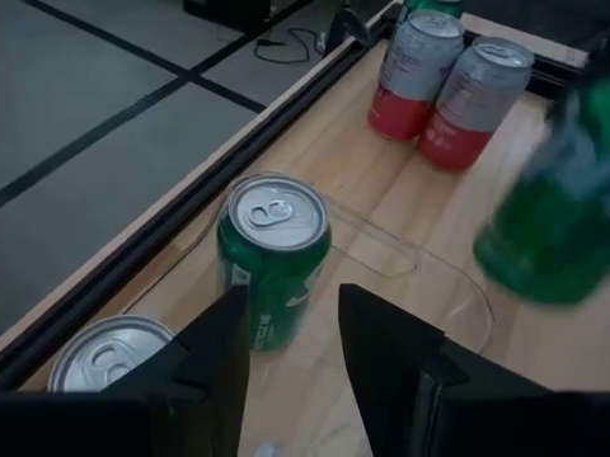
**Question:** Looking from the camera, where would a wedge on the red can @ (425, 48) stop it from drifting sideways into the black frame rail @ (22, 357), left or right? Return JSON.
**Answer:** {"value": "left"}

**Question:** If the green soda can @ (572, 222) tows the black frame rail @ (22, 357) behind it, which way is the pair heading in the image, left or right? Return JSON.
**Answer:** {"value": "right"}

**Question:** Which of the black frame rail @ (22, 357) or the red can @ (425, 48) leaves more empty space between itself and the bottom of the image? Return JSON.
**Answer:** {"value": "the red can"}

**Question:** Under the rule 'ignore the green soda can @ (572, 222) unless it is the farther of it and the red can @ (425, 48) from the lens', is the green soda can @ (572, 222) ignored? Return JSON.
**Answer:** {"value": "yes"}

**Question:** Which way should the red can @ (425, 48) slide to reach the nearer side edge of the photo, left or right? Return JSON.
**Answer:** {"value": "right"}

